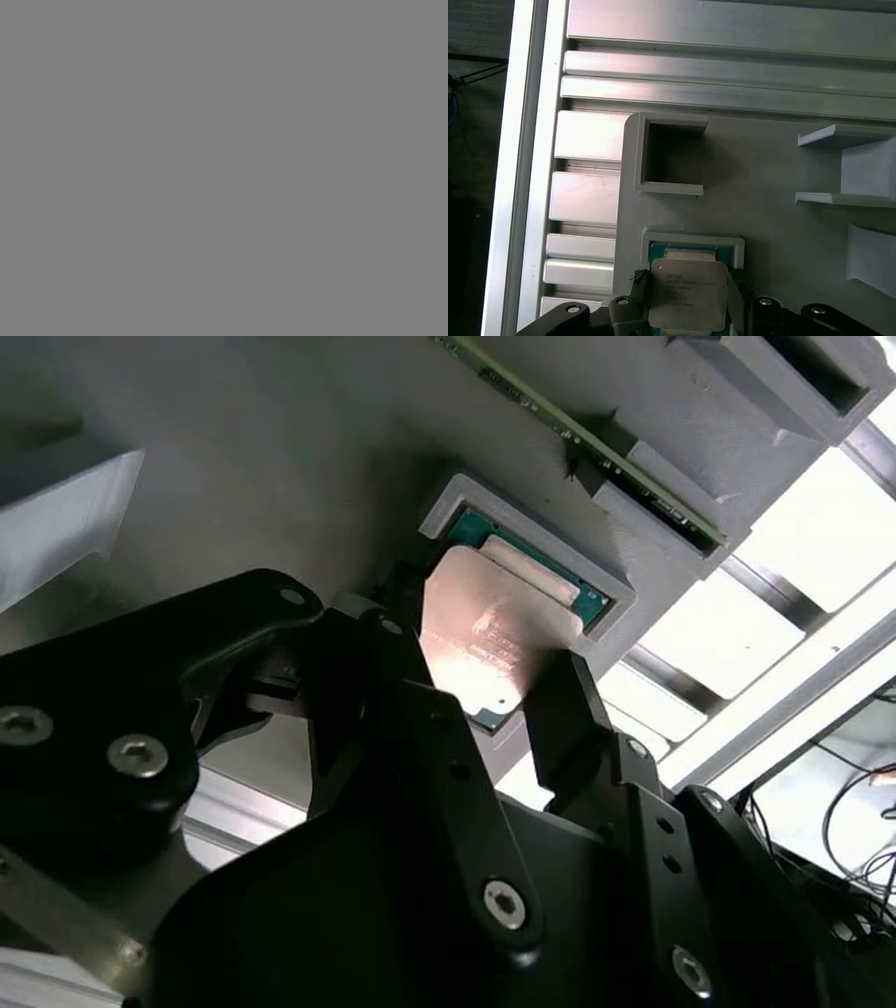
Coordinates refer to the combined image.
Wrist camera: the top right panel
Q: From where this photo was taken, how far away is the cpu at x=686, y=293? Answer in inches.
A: About 5.9in.
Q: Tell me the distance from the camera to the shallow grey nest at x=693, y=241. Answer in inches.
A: About 6.2in.
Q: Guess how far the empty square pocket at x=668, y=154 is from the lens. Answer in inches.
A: About 6.7in.
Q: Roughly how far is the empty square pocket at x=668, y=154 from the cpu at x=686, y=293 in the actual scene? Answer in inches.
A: About 3.1in.
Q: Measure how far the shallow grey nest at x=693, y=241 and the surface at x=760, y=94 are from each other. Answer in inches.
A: About 4.0in.
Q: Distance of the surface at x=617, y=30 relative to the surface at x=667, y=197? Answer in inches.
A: About 4.5in.
